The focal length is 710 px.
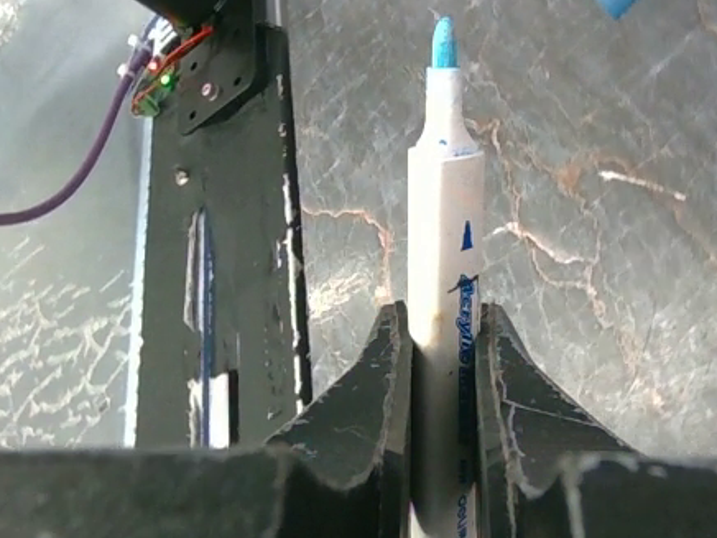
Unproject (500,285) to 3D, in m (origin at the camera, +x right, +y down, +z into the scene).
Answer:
(0.053, 0.006, 0.258)

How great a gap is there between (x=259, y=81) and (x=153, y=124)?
10.6 centimetres

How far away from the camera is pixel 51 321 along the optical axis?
487 millimetres

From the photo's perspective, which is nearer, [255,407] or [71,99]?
[255,407]

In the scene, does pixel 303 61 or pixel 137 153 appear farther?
pixel 137 153

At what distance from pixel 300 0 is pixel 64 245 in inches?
9.28

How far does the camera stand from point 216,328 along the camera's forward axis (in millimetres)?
368

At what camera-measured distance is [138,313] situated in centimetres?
41.8

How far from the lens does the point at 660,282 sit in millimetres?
216

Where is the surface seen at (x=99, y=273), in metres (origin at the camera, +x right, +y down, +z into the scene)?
(-0.158, 0.002, 0.465)

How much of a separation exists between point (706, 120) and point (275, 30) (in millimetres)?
272

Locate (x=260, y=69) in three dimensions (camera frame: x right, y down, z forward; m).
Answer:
(-0.054, -0.112, 0.406)

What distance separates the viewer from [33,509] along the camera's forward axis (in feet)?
0.116

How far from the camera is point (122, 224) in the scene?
0.465 m

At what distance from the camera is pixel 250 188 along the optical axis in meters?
0.385

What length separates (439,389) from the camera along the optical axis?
97 millimetres

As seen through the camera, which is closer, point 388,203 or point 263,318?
point 388,203

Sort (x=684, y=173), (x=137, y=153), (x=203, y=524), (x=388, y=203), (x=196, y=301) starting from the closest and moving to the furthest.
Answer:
1. (x=203, y=524)
2. (x=684, y=173)
3. (x=388, y=203)
4. (x=196, y=301)
5. (x=137, y=153)

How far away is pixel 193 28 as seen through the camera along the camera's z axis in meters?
0.456

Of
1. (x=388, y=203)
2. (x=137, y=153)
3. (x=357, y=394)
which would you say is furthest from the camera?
(x=137, y=153)

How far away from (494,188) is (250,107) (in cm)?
18.6

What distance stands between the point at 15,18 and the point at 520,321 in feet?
2.334

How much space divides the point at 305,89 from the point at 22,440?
27.6 cm
